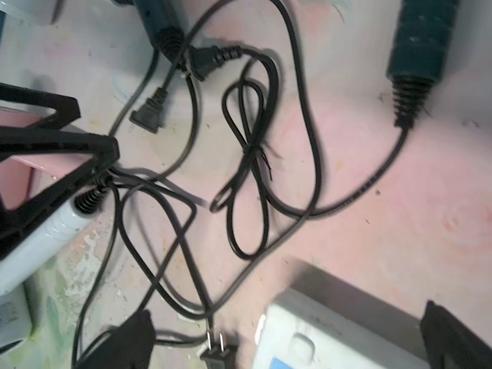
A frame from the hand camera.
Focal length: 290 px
Relative to the gripper, the power strip is on the right.
Right now, the black plug located at (218, 357) is 17 cm from the gripper tips.
The up/down offset of the power strip from the tool axis, in the gripper's own frame, is 10 cm down.
Looking down the gripper's axis, the fingertips are behind the power strip by 4 cm.
